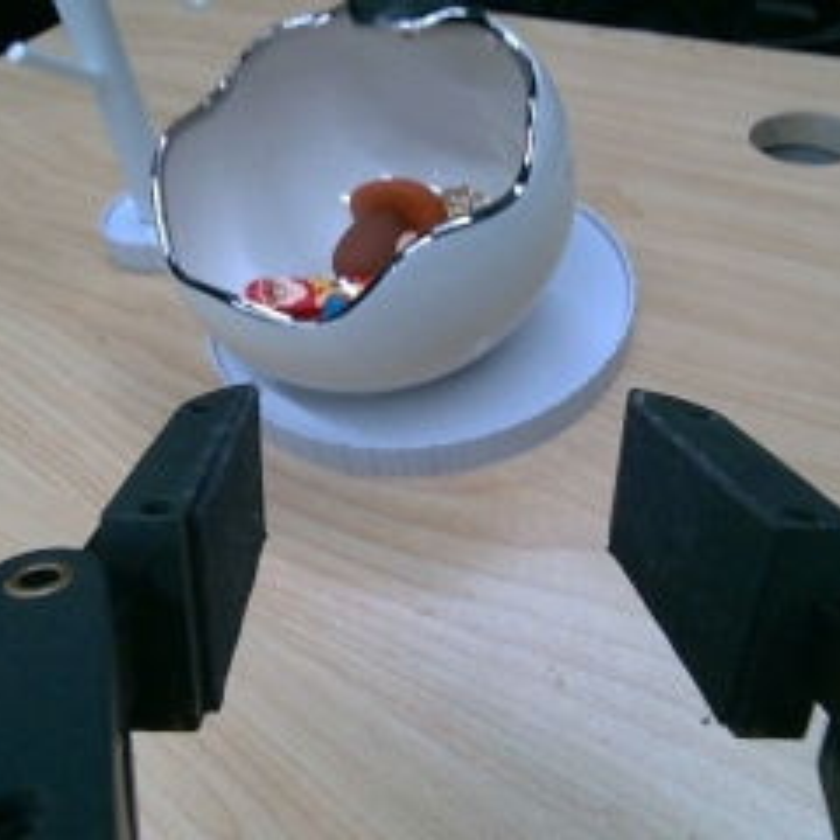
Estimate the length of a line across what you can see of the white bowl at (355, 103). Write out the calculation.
Real span ≈ 13.2 cm
Edges: (155, 199), (572, 199)
Span in the image = 572 − 155 = 417 px
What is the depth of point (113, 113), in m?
0.32
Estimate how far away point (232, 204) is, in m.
0.28
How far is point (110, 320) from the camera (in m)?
0.34
